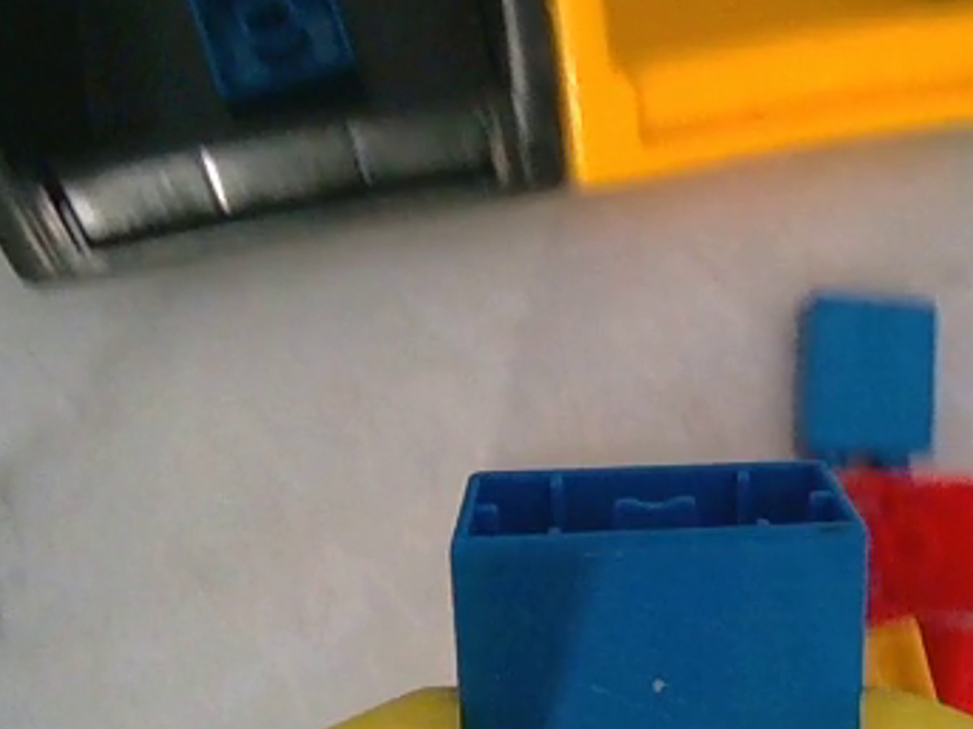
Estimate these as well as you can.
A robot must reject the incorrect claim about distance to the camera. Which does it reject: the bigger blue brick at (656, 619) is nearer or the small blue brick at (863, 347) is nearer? the small blue brick is nearer
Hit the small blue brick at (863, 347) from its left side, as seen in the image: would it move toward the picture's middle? no
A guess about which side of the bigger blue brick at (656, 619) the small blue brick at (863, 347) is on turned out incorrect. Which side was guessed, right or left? left
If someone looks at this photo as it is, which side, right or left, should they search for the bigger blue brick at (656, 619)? right
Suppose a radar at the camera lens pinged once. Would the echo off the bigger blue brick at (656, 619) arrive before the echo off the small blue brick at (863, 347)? yes
